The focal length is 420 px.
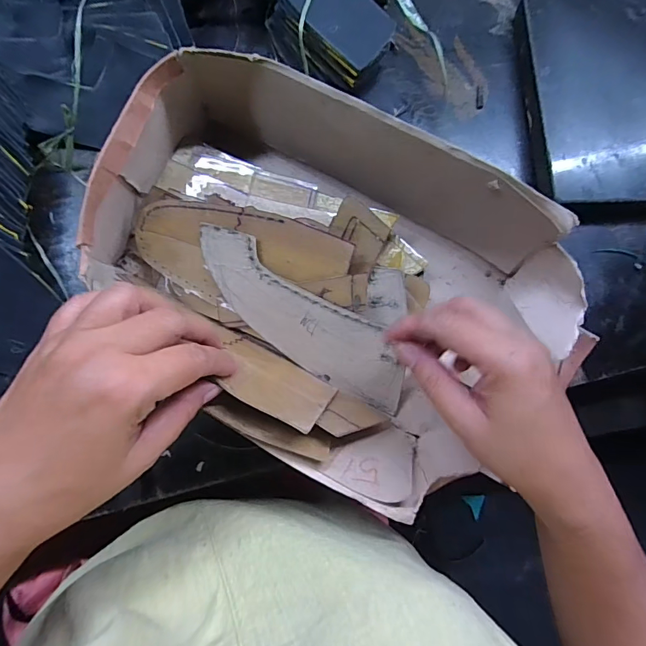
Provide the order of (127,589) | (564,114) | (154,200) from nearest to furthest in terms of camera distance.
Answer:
(127,589)
(154,200)
(564,114)

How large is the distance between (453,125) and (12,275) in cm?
38.2

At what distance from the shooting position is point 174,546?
0.284m

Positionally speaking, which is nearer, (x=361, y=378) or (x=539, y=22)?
(x=361, y=378)

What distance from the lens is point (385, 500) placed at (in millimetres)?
271

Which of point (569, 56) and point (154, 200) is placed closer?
point (154, 200)

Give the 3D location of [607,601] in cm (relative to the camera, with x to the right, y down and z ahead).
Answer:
(16.0, 15.7, 23.9)

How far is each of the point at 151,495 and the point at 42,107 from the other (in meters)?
0.318

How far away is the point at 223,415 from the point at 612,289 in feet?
1.130

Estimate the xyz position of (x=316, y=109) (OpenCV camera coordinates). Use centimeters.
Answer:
(-0.5, -14.5, 28.8)

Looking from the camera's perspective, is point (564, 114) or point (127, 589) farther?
point (564, 114)

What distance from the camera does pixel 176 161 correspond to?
1.087 ft

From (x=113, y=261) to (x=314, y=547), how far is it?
0.833 feet

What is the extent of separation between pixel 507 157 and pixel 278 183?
215mm

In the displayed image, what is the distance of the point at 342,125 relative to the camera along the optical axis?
29.0cm

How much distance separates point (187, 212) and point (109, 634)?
0.815 feet

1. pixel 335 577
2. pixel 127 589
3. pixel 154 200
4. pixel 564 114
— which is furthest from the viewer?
pixel 564 114

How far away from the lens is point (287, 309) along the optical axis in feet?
1.025

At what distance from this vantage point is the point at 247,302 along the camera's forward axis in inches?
12.50

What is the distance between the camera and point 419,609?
199 mm

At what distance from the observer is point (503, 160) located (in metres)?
0.387

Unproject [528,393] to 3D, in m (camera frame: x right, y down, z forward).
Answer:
(0.107, 0.037, 0.221)

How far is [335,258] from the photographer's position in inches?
11.57
